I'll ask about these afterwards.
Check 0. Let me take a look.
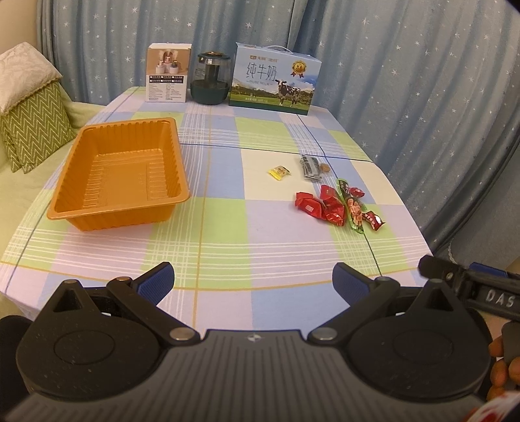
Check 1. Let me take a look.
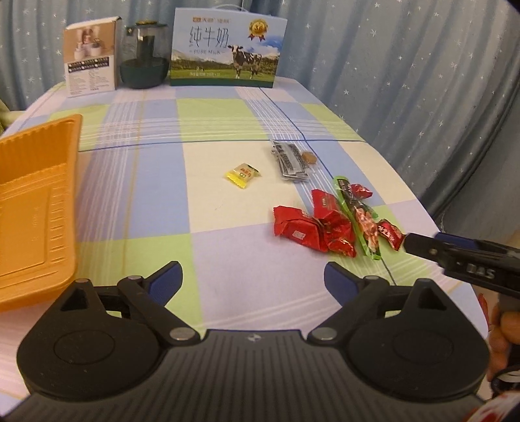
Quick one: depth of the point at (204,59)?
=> 49.9 cm
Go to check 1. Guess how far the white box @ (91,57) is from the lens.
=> 38.8 cm
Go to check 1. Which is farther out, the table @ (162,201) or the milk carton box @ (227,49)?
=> the milk carton box
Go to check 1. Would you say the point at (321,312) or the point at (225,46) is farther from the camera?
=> the point at (225,46)
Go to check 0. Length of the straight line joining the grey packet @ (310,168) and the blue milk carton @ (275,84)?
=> 36.7 cm
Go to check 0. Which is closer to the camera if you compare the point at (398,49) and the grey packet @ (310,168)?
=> the grey packet @ (310,168)
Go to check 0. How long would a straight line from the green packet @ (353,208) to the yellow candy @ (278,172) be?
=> 16.8 cm
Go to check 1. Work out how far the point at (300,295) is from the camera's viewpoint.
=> 22.3 cm
